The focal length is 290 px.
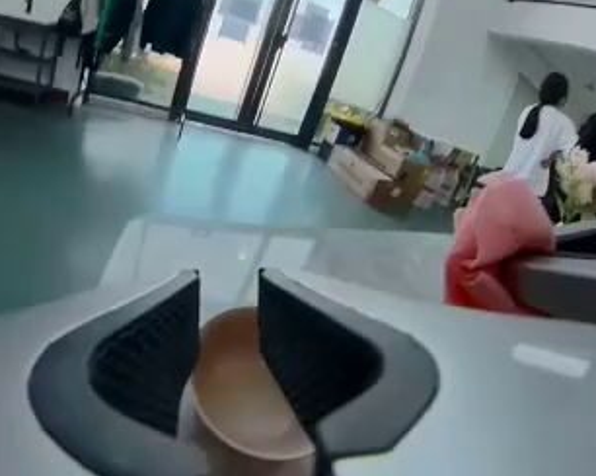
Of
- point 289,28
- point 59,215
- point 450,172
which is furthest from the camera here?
point 450,172

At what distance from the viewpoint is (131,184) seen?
1.605 metres

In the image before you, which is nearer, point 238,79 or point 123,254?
point 123,254

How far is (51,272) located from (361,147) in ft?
10.445

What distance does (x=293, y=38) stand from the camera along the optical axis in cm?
261.3

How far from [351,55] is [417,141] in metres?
1.254

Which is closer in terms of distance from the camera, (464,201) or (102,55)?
(102,55)

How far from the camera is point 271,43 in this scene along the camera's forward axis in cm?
255.5

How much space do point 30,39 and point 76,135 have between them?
96.6cm

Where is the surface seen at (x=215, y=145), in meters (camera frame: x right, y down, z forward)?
(-0.757, -0.833, 2.559)

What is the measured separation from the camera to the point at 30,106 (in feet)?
5.280

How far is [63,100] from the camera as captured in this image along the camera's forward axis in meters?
1.836

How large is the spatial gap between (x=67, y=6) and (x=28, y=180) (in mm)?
1477

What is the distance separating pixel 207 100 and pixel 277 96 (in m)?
0.798

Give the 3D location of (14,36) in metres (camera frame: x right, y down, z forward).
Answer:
(-2.205, -1.400, 1.233)

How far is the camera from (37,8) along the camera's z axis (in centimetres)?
124.7

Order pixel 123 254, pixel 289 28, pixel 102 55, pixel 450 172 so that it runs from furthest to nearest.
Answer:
pixel 450 172 > pixel 289 28 > pixel 102 55 > pixel 123 254

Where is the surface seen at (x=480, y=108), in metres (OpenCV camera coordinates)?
(2.753, -1.649, 3.862)

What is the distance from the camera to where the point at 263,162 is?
2.694m

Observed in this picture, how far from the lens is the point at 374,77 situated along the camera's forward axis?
327.6cm

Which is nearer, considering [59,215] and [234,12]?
[59,215]

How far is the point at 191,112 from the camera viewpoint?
2696 millimetres

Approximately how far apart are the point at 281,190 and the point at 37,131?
76.47 inches
